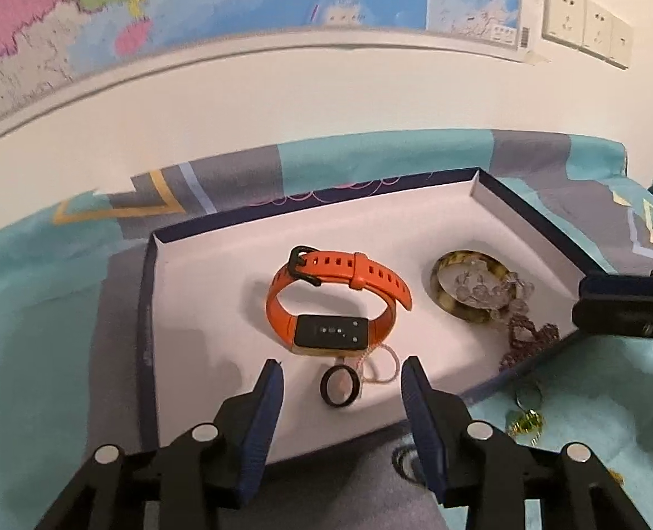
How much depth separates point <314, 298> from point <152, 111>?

4.1 centimeters

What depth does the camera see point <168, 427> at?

14.9 centimeters

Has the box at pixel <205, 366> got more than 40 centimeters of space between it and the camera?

nope

